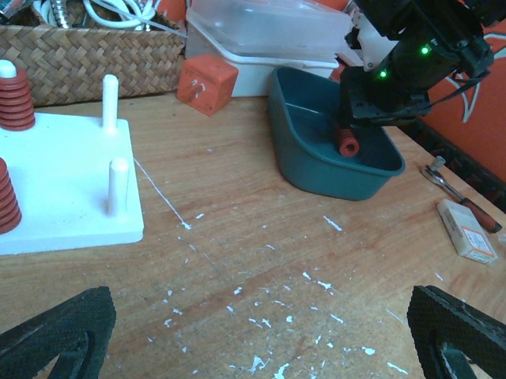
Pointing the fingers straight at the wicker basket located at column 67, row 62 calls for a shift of 202 millimetres left and 57 millimetres up.
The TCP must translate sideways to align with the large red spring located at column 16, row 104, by 216 millimetres left.
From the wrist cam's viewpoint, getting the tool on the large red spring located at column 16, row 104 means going up.
